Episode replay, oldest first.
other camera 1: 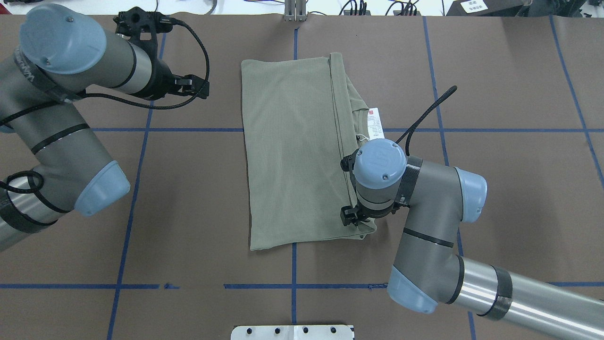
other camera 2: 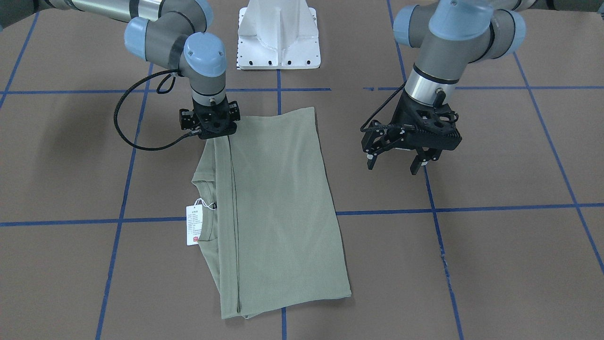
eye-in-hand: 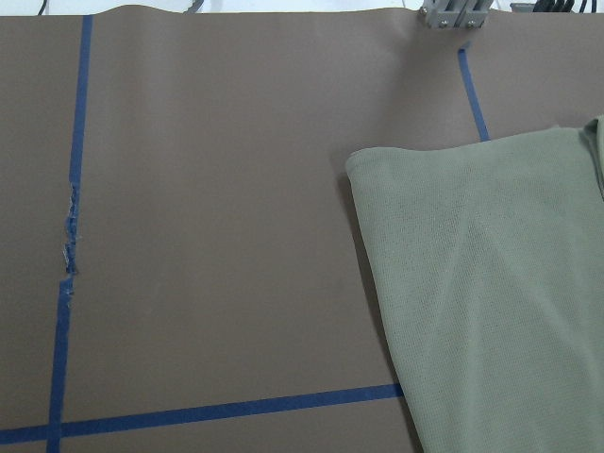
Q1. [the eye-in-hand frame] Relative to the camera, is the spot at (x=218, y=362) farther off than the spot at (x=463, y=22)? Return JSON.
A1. {"answer": false}

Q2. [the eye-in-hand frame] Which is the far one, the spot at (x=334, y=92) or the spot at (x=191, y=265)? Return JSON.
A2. {"answer": "spot at (x=334, y=92)"}

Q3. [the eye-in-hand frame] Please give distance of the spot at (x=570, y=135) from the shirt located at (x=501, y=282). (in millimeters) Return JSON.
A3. {"answer_mm": 193}

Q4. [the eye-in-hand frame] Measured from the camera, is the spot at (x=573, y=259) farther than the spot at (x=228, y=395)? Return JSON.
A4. {"answer": true}

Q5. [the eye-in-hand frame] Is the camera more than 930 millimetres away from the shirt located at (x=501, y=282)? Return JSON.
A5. {"answer": false}

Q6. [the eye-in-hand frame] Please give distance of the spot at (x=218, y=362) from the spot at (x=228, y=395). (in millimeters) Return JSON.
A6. {"answer_mm": 26}

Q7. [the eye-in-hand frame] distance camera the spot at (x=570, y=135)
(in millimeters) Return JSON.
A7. {"answer_mm": 460}

